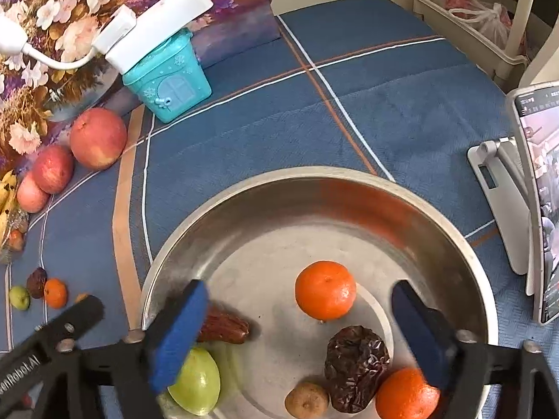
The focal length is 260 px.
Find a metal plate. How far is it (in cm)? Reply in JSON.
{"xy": [247, 242], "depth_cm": 18.6}
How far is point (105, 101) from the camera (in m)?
0.272
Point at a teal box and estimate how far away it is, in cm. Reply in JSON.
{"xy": [169, 80], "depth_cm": 22.1}
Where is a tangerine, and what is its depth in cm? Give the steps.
Pixel: (325, 288)
Edge pixels: (295, 290), (356, 290)
Size in pixels = 356 - 295 = 61 px
True size ≈ 3.5 cm
Distance from the camera = focal length × true size / size in pixels = 260 × 3.5 / 61 = 14.9 cm
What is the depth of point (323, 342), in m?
0.156
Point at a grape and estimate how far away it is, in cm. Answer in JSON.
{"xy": [195, 389], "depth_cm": 12.9}
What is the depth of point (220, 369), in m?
0.159
